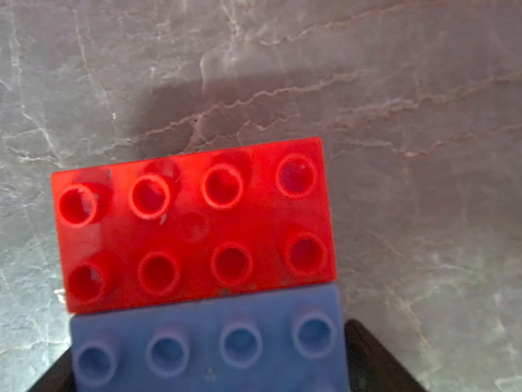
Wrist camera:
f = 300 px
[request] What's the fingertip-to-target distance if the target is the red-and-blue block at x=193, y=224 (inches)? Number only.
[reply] 1.9
